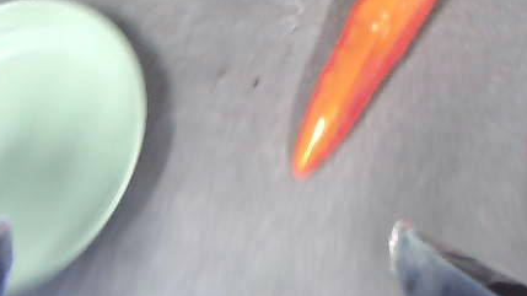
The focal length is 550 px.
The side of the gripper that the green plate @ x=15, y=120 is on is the left.
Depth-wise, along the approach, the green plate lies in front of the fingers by 9.8 in.
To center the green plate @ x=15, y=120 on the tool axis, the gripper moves 5.2 in left and 2.4 in down.
